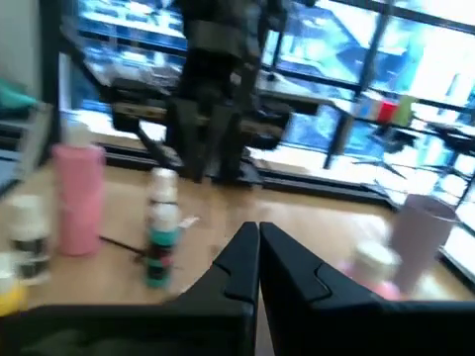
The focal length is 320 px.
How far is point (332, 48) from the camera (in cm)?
343.1
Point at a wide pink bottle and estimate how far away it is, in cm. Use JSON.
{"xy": [79, 156], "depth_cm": 35.1}
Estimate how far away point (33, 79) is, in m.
3.302
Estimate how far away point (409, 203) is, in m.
0.436
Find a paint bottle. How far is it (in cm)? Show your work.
Position in the image: (164, 212)
Endpoints: (148, 244), (173, 247)
Span in the image = √((173 − 148)² + (247 − 244)²) = 25 px
Actual span ≈ 2.7 cm
Distance from the camera = focal length × actual span ÷ span in the image = 320 × 2.7 ÷ 25 = 34.6 cm
